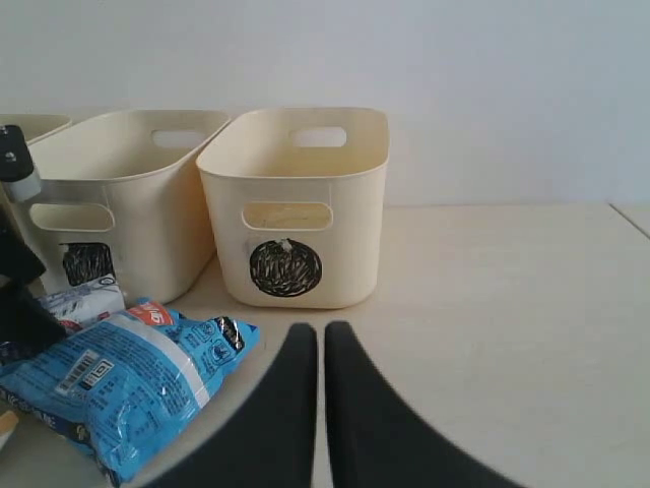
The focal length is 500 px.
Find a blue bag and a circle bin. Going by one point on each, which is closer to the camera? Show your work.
Blue bag: at (120, 386), depth ~ 33.0 cm
Circle bin: at (295, 188), depth ~ 41.4 cm
Comparison: 33.0 < 41.4
Closer: blue bag
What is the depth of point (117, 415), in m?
0.319
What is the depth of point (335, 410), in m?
0.082
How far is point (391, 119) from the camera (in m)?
0.638
